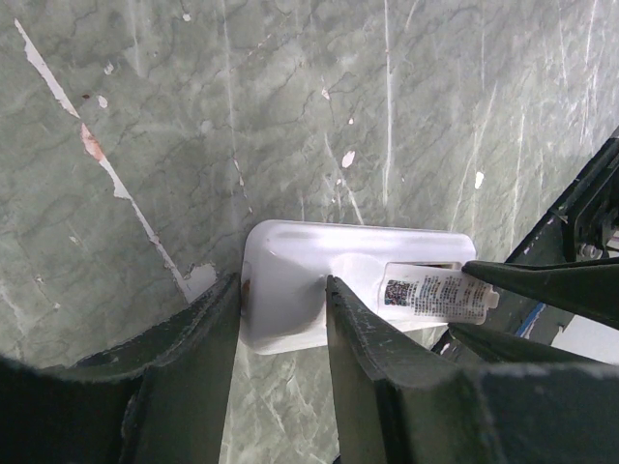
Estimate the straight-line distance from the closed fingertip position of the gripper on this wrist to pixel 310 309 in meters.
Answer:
0.015

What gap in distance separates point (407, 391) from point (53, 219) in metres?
0.107

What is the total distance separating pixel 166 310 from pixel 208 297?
0.030 meters

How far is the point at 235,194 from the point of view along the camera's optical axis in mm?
146

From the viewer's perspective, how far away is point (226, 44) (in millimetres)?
134

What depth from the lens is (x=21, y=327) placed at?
4.40 inches

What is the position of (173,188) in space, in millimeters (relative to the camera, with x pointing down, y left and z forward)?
(-14, 43, 131)

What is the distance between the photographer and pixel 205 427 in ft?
0.314

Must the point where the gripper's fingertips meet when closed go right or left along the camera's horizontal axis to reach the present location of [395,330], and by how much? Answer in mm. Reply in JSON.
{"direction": "right", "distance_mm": 29}

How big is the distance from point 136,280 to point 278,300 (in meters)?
0.047

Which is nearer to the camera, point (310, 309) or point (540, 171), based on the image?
point (310, 309)

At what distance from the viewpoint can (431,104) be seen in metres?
0.204

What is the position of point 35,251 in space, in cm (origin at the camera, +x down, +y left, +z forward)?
(0.5, 7.4, 11.1)

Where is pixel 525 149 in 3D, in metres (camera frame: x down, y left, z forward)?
(-0.054, -0.140, 0.274)

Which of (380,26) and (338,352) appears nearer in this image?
(338,352)

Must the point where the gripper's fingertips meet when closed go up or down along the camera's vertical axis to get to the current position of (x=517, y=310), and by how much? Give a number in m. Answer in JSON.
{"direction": "down", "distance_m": 0.040}

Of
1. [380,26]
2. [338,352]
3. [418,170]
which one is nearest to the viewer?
[338,352]

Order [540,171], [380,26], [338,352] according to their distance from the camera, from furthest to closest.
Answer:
[540,171] > [380,26] > [338,352]

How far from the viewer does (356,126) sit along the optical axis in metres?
0.176

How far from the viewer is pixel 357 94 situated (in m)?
0.172

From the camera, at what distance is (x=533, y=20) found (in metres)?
0.249

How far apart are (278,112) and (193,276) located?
65 mm

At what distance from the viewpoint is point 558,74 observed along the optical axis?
0.283m

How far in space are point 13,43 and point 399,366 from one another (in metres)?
0.115

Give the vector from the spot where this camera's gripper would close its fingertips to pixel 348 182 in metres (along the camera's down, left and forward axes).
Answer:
(-0.040, -0.026, 0.030)

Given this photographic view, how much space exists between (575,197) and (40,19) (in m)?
0.370

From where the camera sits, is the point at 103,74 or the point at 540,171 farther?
the point at 540,171
